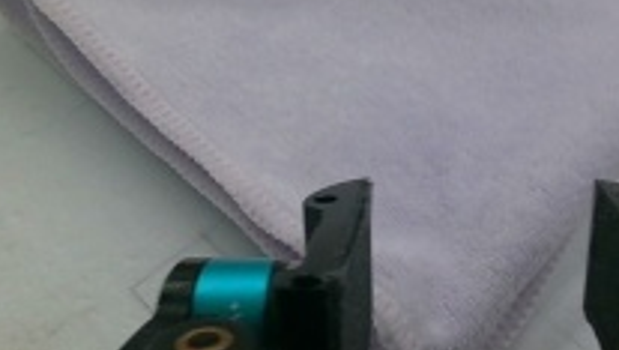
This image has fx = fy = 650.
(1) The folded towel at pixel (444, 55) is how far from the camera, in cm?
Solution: around 17.5cm
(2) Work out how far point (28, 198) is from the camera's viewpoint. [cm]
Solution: around 16.8cm
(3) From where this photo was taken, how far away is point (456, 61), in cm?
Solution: around 17.4cm
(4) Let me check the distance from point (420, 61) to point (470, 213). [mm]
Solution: around 55mm
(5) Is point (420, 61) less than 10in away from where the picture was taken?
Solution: yep
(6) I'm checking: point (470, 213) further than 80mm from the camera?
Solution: yep
